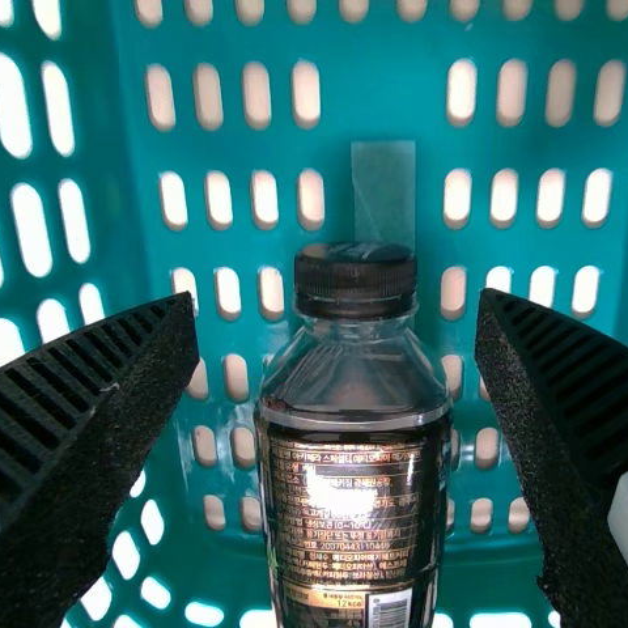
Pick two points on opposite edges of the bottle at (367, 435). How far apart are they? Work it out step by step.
Physical size ~ 6.2 cm
Opposite edges: (255, 435), (449, 435)
Size in the image = 449 - 255 = 194 px
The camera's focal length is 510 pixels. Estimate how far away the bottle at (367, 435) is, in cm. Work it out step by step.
Depth = focal length * physical size / size in the image = 510 * 6.2 / 194 = 16.3 cm
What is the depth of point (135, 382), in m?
0.10
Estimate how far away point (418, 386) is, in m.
0.16
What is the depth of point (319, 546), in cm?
16.1
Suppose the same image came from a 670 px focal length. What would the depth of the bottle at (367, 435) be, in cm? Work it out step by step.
Depth = focal length * physical size / size in the image = 670 * 6.2 / 194 = 21.4 cm
